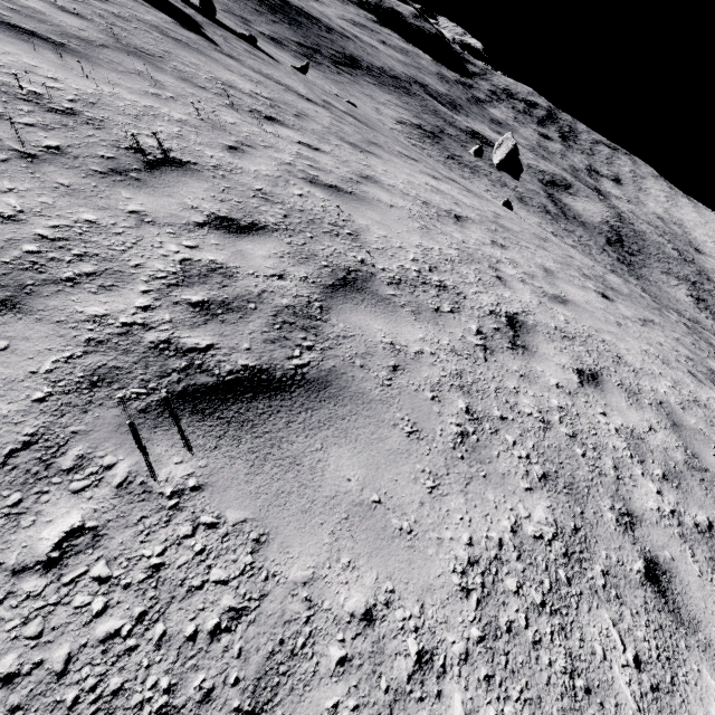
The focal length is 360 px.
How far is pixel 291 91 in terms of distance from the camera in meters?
9.48

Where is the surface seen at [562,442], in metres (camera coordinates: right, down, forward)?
(1.68, 0.70, 2.93)

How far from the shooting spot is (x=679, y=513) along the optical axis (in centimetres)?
287

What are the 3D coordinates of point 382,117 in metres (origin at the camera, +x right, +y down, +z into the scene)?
(3.19, -30.42, 45.38)

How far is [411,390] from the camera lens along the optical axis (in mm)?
2615

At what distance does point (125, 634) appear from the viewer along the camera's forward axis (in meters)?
1.16

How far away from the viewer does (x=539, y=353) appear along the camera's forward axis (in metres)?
4.00

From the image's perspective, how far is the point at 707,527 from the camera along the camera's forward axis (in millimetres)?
2871

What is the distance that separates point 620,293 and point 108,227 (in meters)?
12.1

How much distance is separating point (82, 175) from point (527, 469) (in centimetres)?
407

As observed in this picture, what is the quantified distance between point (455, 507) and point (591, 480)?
1.41 metres

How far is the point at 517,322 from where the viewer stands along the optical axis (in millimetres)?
4395

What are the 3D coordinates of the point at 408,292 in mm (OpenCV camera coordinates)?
(532, -684, 3742)

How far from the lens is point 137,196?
2.97 metres

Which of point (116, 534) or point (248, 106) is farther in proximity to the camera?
point (248, 106)

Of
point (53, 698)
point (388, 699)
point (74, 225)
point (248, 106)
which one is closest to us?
point (53, 698)

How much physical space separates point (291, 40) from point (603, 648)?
67506 millimetres

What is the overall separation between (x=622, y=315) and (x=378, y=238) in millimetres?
6215

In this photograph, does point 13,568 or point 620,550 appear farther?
point 620,550

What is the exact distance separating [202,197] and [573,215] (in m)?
81.6

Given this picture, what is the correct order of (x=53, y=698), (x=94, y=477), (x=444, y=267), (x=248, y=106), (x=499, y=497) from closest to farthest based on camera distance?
1. (x=53, y=698)
2. (x=94, y=477)
3. (x=499, y=497)
4. (x=444, y=267)
5. (x=248, y=106)

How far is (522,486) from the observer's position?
2.38 meters

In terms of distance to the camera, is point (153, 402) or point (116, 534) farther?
point (153, 402)
